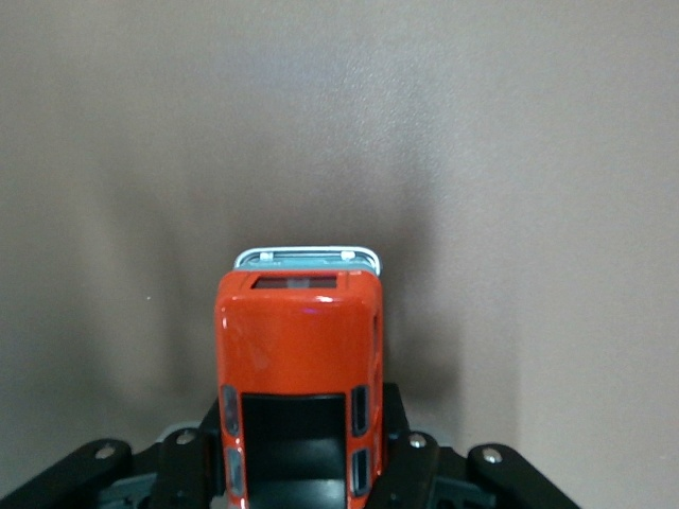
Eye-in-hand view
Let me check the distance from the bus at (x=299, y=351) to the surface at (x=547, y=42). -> 135 mm
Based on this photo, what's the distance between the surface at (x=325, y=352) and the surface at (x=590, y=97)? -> 130 mm
